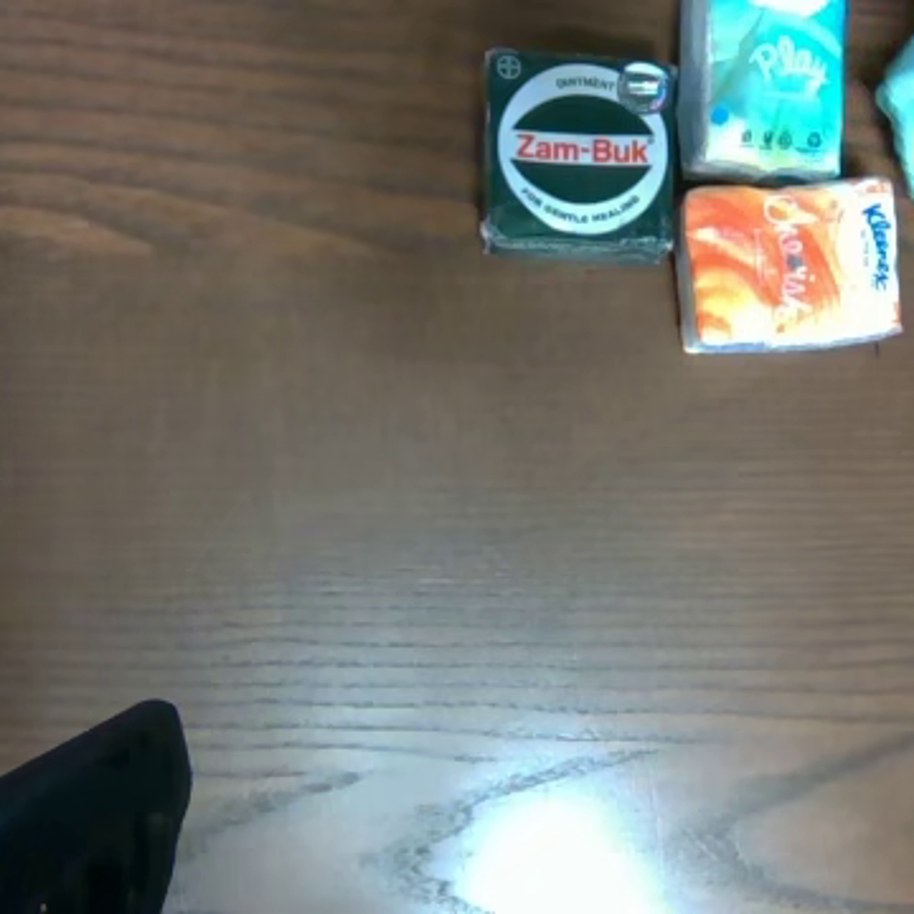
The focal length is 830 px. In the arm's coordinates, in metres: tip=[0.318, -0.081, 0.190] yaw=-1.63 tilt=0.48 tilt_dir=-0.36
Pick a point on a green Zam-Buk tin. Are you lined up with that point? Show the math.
Green Zam-Buk tin: at (580, 110)
Where the gripper would land: (493, 552)
Offset right in the picture: about 0.025 m
Offset up in the picture: about 0.148 m
Picture right, in the arm's axes = (cos(yaw), sin(yaw)) = (cos(-1.63), sin(-1.63)) = (-0.059, -0.998)
Picture up, in the arm's axes = (-sin(yaw), cos(yaw)) = (0.998, -0.059)
Move = offset right * picture right + offset up * picture up = 0.025 * (-0.059, -0.998) + 0.148 * (0.998, -0.059) = (0.146, -0.034) m
New position = tip + move = (0.318, -0.081) + (0.146, -0.034) = (0.464, -0.115) m
Distance to move = sqrt(0.146^2 + (-0.034)^2) = 0.150 m
Lined up (within 0.02 m)? 0.150 >= 0.02, so no
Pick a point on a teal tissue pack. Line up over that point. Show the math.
Teal tissue pack: at (765, 46)
Where the gripper would land: (493, 552)
Offset right in the picture: about 0.085 m
Offset up in the picture: about 0.168 m
Picture right, in the arm's axes = (cos(yaw), sin(yaw)) = (cos(-1.63), sin(-1.63)) = (-0.059, -0.998)
Picture up, in the arm's axes = (-sin(yaw), cos(yaw)) = (0.998, -0.059)
Move = offset right * picture right + offset up * picture up = 0.085 * (-0.059, -0.998) + 0.168 * (0.998, -0.059) = (0.163, -0.095) m
New position = tip + move = (0.318, -0.081) + (0.163, -0.095) = (0.481, -0.176) m
Distance to move = sqrt(0.163^2 + (-0.095)^2) = 0.189 m
Lined up before the move (within 0.02 m)? 0.189 >= 0.02, so no
